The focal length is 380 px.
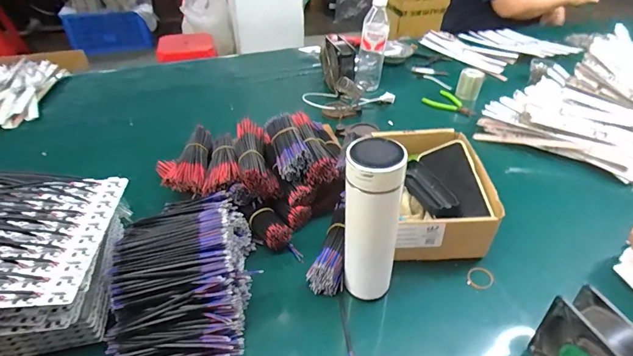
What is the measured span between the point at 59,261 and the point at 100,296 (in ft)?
0.289

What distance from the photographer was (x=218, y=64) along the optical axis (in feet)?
3.448

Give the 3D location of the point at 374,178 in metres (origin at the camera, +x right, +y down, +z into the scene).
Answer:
(0.059, 0.000, 0.382)

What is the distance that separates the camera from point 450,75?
106.0 centimetres

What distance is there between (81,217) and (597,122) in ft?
2.949

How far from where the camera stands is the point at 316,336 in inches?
18.47

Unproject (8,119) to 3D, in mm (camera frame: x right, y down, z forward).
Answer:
(-653, -125, 807)

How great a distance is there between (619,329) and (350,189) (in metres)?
0.292

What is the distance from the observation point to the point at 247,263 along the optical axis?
563 millimetres

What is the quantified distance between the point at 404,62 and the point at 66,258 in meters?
0.951

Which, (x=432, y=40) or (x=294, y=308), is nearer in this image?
(x=294, y=308)

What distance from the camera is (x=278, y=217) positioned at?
61.4 centimetres

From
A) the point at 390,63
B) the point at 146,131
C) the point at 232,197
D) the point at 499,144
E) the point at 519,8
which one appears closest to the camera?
the point at 232,197

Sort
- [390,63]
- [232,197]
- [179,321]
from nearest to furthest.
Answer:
1. [179,321]
2. [232,197]
3. [390,63]

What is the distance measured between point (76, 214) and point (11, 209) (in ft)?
0.248

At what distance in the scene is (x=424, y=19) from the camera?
7.085 ft

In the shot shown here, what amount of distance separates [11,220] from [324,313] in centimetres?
39.7

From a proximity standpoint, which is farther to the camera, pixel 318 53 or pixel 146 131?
pixel 318 53

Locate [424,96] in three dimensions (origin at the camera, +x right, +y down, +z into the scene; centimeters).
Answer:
(26.9, -20.3, 94.8)

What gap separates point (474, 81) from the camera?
935 mm

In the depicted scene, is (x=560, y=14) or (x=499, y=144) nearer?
(x=499, y=144)

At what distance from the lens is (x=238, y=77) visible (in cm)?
102.9

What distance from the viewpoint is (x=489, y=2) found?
134.4 cm
